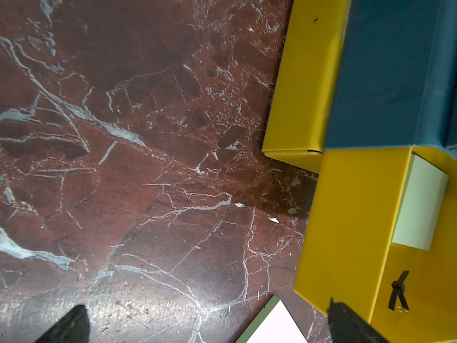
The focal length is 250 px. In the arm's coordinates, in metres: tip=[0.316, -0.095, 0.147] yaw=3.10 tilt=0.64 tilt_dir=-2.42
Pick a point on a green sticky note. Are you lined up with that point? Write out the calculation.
Green sticky note: at (426, 180)
Where the gripper would land if lowered straight down: (136, 231)
Error right in the picture ≈ 0.252 m
Error up in the picture ≈ 0.038 m
Picture right, in the arm's axes = (cos(yaw), sin(yaw)) = (cos(3.10), sin(3.10)) = (-0.999, 0.042)
Picture up, in the arm's axes = (-sin(yaw), cos(yaw)) = (-0.042, -0.999)
Move = error right × picture right + error up × picture up = 0.252 × (-0.999, 0.042) + 0.038 × (-0.042, -0.999) = (-0.253, -0.027) m
Goal = tip + move = (0.316, -0.095) + (-0.253, -0.027) = (0.063, -0.122) m
Distance to move = √((-0.253)² + (-0.027)²) = 0.254 m
Lined up (within 0.02 m)? 0.254 ≥ 0.02, so no
